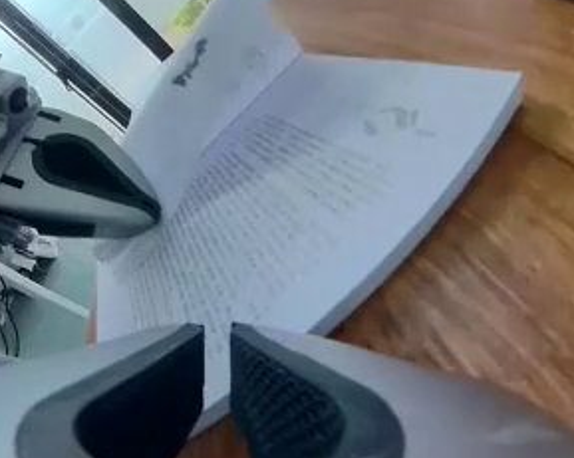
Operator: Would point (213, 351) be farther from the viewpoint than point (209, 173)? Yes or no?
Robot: no
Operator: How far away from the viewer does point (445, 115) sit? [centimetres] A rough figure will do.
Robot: about 13 centimetres
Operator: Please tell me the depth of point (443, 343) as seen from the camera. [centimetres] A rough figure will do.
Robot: about 10 centimetres
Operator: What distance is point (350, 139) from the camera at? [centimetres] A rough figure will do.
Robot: about 16 centimetres
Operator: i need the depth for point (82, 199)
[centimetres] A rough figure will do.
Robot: about 15 centimetres
